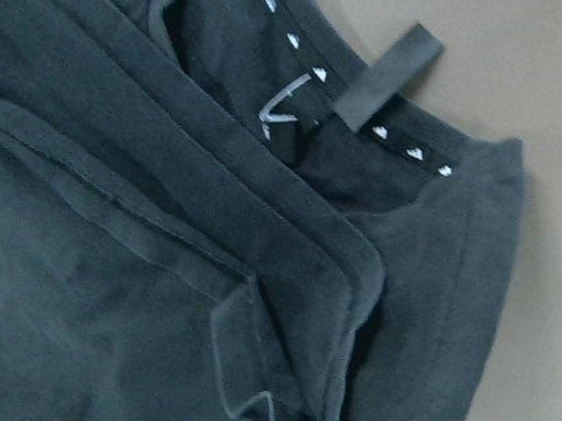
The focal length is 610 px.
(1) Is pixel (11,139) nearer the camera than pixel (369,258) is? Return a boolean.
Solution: false
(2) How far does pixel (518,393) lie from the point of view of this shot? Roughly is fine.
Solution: approx. 282 mm
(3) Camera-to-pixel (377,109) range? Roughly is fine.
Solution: approx. 278 mm
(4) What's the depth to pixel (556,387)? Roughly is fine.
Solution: approx. 276 mm
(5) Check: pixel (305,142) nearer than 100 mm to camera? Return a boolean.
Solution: false
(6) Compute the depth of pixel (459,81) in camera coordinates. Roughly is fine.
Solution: approx. 268 mm
